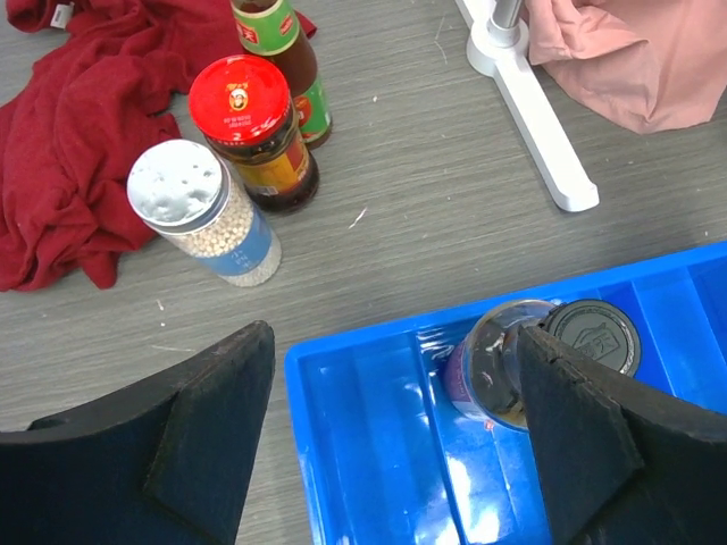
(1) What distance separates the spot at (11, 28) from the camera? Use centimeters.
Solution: Estimated at 52.9 centimeters.
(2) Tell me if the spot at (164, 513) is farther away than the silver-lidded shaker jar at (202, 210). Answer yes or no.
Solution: No.
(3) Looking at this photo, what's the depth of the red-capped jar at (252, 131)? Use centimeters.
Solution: It's 32.1 centimeters away.
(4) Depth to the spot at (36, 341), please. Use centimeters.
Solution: Somewhere near 43.8 centimeters.
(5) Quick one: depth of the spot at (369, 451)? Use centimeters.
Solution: Roughly 38.7 centimeters from the viewpoint.
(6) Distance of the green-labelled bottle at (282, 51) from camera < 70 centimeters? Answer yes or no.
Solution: Yes.
